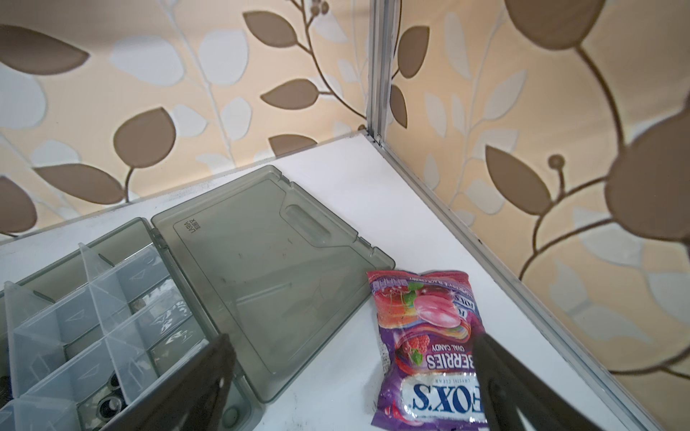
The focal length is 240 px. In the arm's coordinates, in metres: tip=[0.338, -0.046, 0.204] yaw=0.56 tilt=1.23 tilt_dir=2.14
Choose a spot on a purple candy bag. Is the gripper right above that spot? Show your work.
Purple candy bag: pixel (429, 322)
Where the gripper would land: (356, 413)
Offset right in the image ≈ 0.076 m
Offset up in the image ≈ 0.063 m
Image right, in the arm's axes = (cos(yaw), sin(yaw)) = (cos(0.56), sin(0.56)) = (0.847, 0.531)
Image up, in the arm's axes = (-sin(yaw), cos(yaw)) = (-0.531, 0.847)
Move = offset right × image right + offset up × image up = 0.076 × (0.847, 0.531) + 0.063 × (-0.531, 0.847) = (0.031, 0.094) m
Target = tip + move = (0.338, -0.046) + (0.031, 0.094) = (0.369, 0.048) m
Length of the move = √(0.031² + 0.094²) = 0.099 m
Lined up (within 0.02 m)? 0.099 ≥ 0.02, so no
